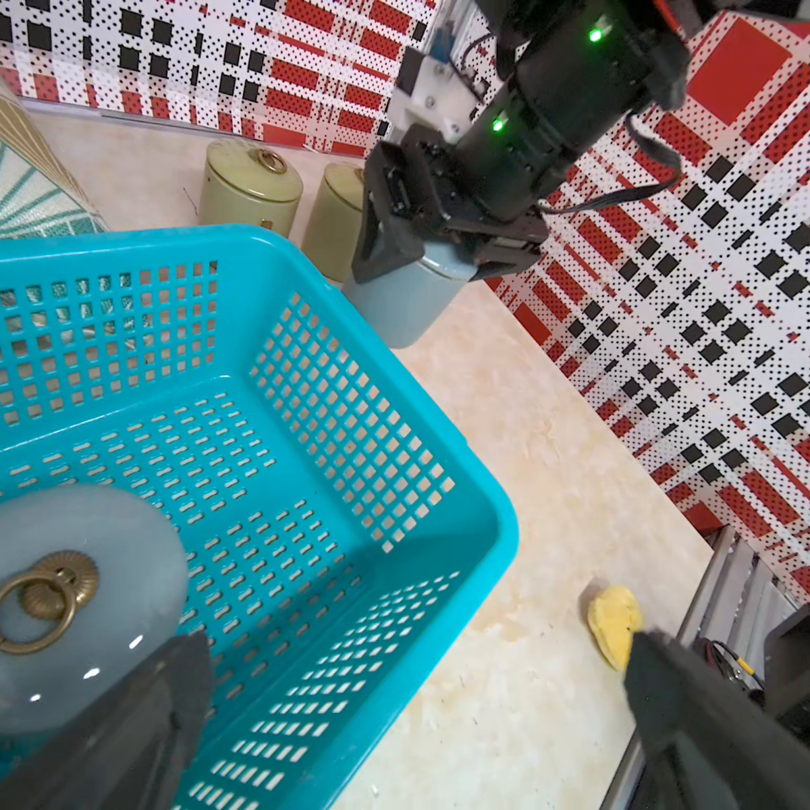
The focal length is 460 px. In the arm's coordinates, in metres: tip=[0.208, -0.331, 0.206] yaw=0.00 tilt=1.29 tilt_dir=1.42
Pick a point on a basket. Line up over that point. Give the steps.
Basket: pixel (164, 364)
Spot straight below the gripper: (266, 761)
Gap right in the picture ~ -0.106 m
Gap up in the picture ~ 0.202 m
Picture right, in the arm's axes = (cos(yaw), sin(yaw)) = (cos(0.00), sin(0.00)) = (1.000, 0.000)
Picture up, in the arm's axes = (-sin(yaw), cos(yaw)) = (0.000, 1.000)
Move = gap right * picture right + gap up * picture up = -0.106 * (1.000, 0.000) + 0.202 * (0.000, 1.000) = (-0.106, 0.202) m
Target = tip + move = (0.208, -0.331) + (-0.106, 0.202) = (0.102, -0.129) m
Distance to move = sqrt((-0.106)**2 + 0.202**2) = 0.228 m
Lined up before the move (within 0.02 m)? 0.228 >= 0.02, so no
